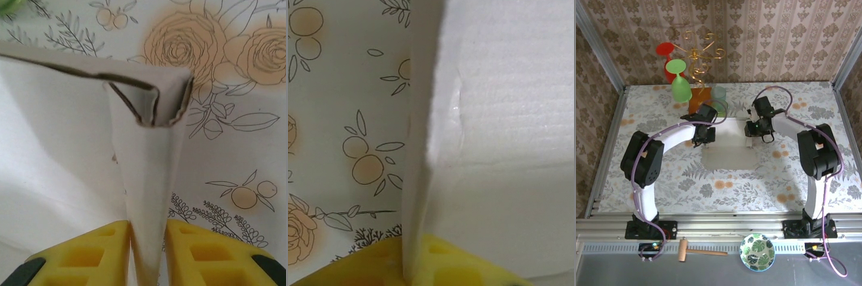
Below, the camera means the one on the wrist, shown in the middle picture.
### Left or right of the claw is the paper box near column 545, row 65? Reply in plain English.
Pretty sure it's right.

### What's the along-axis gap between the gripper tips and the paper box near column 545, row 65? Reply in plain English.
Roughly 4.6 cm.

